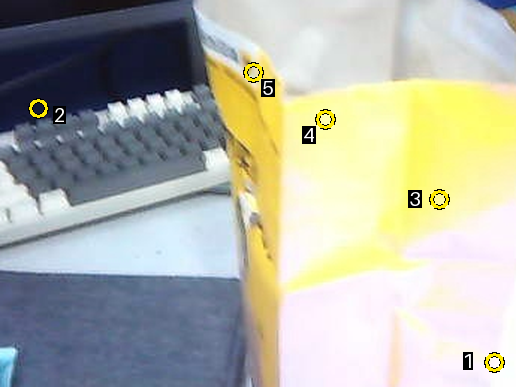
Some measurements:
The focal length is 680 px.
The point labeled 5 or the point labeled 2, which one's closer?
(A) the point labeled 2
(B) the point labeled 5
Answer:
B
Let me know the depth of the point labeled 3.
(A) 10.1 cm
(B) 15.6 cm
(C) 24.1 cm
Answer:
C
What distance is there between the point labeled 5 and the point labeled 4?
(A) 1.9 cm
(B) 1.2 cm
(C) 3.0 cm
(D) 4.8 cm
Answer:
D
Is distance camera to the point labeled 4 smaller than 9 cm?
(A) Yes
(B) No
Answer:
B
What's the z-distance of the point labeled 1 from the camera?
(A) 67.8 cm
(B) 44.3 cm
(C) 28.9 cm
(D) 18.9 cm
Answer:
C
